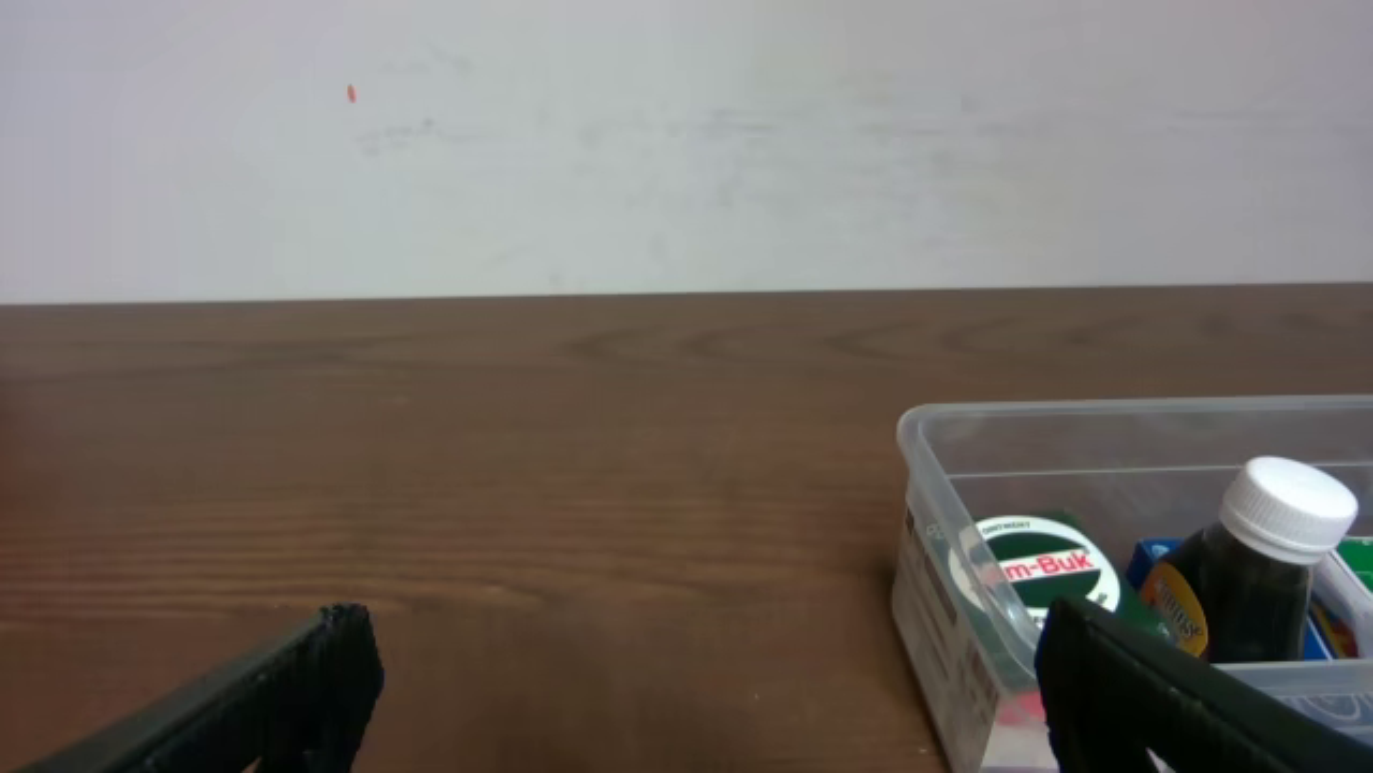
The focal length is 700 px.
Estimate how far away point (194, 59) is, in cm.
49.0
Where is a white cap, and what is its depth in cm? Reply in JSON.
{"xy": [1290, 507], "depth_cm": 20.5}
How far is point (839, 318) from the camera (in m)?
0.575
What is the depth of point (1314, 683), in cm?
16.9
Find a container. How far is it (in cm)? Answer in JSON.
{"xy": [1127, 462], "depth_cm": 29.8}
